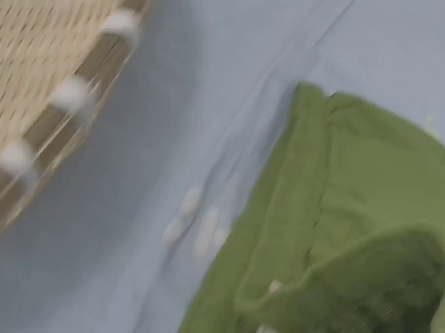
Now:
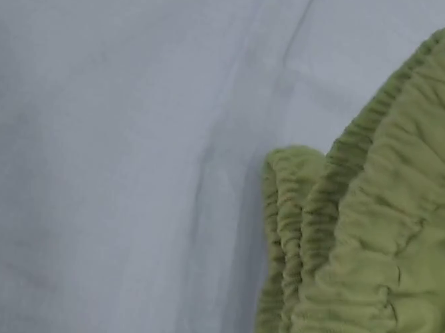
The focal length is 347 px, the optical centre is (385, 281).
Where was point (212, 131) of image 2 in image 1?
[274, 68]
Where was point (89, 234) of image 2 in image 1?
[212, 88]
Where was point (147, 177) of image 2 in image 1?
[242, 77]
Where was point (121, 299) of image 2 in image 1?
[218, 118]
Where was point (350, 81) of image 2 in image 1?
[348, 66]
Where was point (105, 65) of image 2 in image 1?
[232, 25]
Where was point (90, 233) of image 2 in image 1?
[213, 89]
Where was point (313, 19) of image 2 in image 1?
[336, 30]
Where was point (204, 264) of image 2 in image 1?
[256, 119]
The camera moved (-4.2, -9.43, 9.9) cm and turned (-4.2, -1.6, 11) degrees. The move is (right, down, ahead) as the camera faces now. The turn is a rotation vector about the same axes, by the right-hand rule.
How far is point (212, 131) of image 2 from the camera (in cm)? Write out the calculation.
Same point in image 1: (274, 68)
Lens distortion: too large to triangulate
Depth ≈ 10.0 cm
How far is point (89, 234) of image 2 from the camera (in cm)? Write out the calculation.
Same point in image 1: (212, 88)
Lens distortion: too large to triangulate
Depth ≈ 7.4 cm
